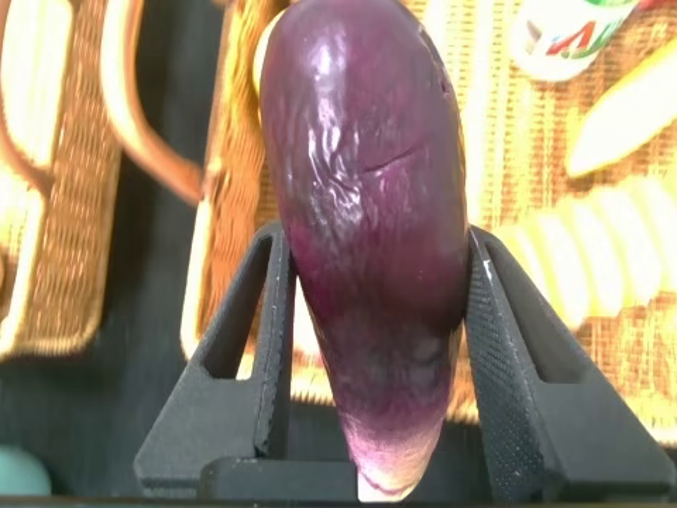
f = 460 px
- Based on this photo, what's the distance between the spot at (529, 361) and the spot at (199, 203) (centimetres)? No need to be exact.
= 19
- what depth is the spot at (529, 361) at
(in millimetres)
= 86
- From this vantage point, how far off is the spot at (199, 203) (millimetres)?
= 232
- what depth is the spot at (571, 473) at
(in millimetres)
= 67
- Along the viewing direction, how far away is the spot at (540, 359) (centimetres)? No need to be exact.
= 9
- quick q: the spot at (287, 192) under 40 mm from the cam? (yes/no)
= no
